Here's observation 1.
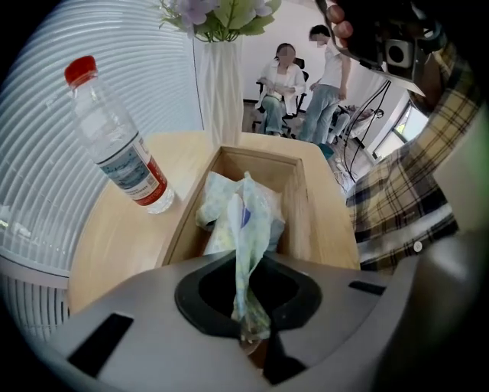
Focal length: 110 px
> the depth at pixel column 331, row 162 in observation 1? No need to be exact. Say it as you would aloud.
One hundred thirty-five centimetres.
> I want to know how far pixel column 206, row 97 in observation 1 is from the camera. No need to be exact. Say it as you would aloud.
Fourteen centimetres.
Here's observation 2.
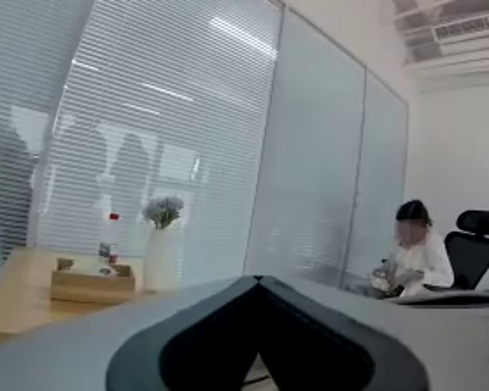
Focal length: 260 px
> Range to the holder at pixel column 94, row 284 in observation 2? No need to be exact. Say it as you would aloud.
Sixty-seven centimetres.
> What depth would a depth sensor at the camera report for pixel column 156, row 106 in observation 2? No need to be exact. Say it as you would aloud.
One hundred eleven centimetres.
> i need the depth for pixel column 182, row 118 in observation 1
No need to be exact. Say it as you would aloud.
Fifty-nine centimetres.
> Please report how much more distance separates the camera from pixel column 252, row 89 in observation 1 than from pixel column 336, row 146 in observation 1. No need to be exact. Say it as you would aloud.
Thirty-nine centimetres.
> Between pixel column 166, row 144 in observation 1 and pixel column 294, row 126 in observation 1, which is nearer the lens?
Pixel column 166, row 144 in observation 1.
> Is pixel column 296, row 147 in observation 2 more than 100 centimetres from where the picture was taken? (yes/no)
Yes.
